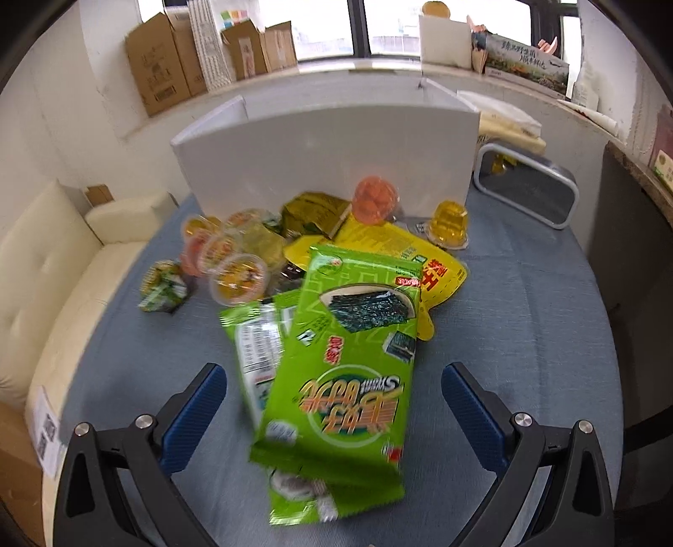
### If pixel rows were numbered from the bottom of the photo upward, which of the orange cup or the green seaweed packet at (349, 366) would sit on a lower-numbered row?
the green seaweed packet

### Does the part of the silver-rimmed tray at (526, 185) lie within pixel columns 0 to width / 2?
no

